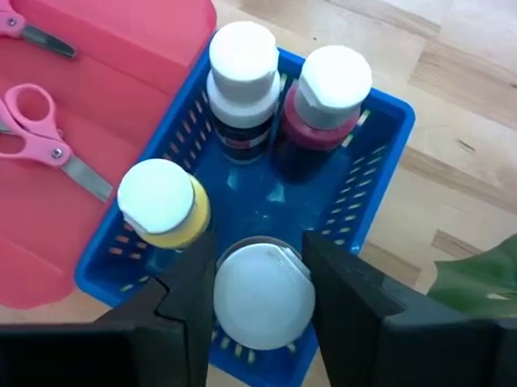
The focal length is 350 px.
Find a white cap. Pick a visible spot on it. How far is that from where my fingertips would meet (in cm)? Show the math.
Where the fingertips would meet: pixel (266, 251), depth ≈ 10.9 cm
White cap: pixel (155, 197), depth ≈ 12.1 cm
Forward = object depth - fingertip depth = 12.1 - 10.9 = 1.2 cm
Right of the fingertips ≈ -3.7 cm
Down from the fingertips ≈ -1.7 cm
Distance = √(forward² + right² + down²) = √(1.2² + (-3.7)² + (-1.7)²) = 4.2 cm
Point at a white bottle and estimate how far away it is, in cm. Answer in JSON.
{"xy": [245, 84], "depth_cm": 13.3}
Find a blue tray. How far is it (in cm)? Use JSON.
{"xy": [261, 208], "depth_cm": 22.4}
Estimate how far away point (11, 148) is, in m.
0.238
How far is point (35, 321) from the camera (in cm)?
21.8
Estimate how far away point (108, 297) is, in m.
0.157
